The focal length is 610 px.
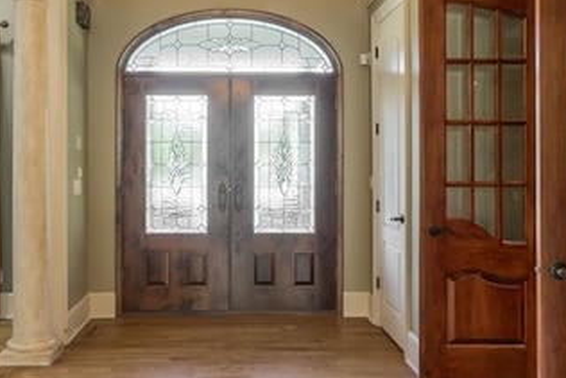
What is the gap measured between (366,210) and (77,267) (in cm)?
241

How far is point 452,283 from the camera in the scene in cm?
368

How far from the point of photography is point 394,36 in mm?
4358

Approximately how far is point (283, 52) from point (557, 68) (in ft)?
10.6

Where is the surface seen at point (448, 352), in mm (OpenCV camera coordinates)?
(951, 937, 3694)

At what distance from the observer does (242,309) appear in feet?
17.5

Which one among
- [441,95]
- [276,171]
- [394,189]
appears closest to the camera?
[441,95]

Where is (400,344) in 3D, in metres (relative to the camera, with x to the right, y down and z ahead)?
(0.80, 1.07, 4.37)

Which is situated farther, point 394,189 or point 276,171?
point 276,171

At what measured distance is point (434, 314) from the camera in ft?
12.0

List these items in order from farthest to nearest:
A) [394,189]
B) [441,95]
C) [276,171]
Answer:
[276,171] → [394,189] → [441,95]

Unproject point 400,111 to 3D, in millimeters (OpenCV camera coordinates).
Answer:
(795, -534, 4213)

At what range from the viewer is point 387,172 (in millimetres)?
4664

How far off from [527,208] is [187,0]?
3.13 meters

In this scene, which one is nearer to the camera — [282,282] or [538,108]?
[538,108]

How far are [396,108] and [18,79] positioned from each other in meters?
2.58

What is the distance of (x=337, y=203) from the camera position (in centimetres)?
527

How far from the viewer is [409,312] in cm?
413

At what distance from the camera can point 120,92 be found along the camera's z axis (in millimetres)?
5094

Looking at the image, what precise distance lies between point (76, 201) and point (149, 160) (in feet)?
2.65

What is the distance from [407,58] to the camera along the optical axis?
400 centimetres

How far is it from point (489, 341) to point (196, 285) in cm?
249

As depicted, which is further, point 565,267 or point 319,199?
point 319,199
